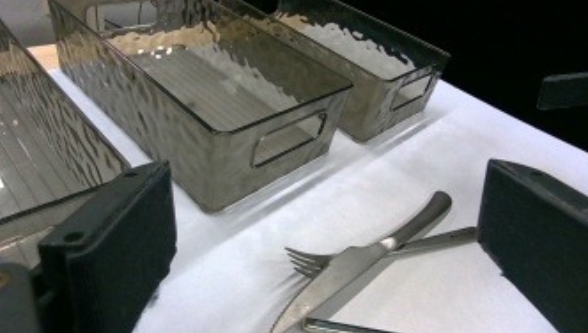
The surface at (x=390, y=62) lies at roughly 0.50 metres from the camera.
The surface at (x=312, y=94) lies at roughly 0.37 metres from the camera.
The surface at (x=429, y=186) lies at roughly 0.37 metres from the camera.
